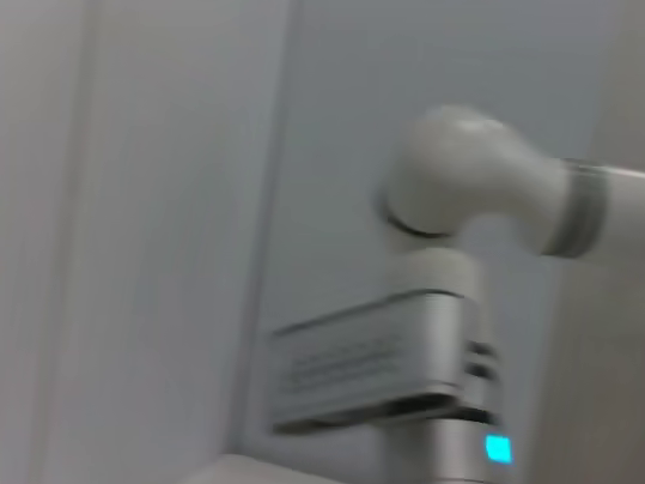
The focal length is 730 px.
pixel [129, 101] camera range = 68.3cm.
depth to pixel [206, 125] = 81.7cm.
front-most of pixel [66, 206], pixel [263, 465] = Pixel [66, 206].
